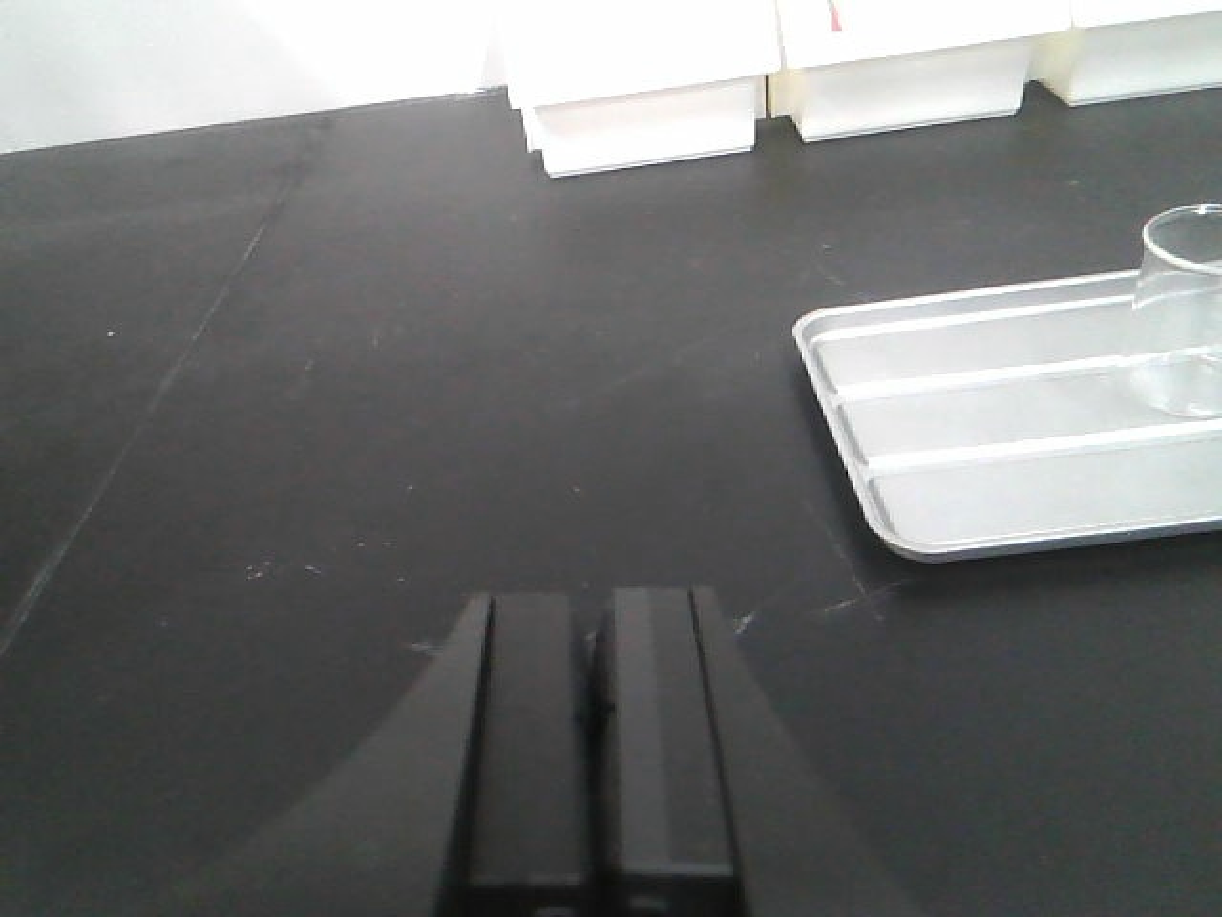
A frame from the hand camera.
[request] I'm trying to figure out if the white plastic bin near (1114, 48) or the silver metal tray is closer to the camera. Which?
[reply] The silver metal tray.
